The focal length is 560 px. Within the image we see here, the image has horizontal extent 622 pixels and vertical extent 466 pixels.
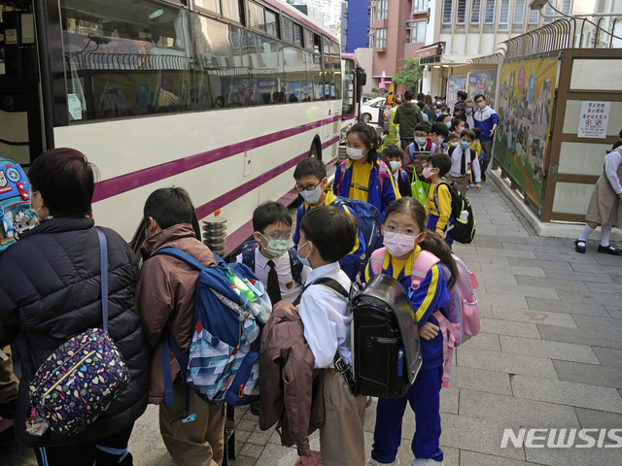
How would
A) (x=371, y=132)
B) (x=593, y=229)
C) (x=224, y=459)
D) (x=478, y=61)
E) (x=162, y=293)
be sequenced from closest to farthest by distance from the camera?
(x=162, y=293) → (x=224, y=459) → (x=371, y=132) → (x=593, y=229) → (x=478, y=61)

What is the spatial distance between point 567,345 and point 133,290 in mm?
4287

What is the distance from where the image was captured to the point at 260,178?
773 cm

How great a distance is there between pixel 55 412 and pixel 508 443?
2910mm

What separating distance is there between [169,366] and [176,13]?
3524mm

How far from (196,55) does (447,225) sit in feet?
9.49

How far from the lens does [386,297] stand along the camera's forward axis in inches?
93.9

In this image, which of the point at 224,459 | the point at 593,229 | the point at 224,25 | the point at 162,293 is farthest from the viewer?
the point at 593,229

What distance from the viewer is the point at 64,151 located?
88.1 inches

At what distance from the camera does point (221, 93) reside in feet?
19.4

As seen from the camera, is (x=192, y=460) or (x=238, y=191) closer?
(x=192, y=460)

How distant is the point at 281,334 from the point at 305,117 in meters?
8.24

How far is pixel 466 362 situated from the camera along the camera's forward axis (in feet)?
15.9

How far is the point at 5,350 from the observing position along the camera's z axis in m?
3.47

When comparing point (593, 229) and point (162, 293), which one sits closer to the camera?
point (162, 293)

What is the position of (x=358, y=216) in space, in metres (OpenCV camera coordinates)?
(0.35, -0.13, 4.16)

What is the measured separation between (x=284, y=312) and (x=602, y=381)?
134 inches

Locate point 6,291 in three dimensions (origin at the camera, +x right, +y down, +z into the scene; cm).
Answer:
(-115, 22, 207)

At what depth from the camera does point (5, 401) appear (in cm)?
331

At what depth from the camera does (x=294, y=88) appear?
923 cm

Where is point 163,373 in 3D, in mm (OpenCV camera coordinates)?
(-672, 641, 2522)

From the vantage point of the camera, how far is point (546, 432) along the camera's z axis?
12.6 feet

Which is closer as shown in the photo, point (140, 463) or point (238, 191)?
point (140, 463)
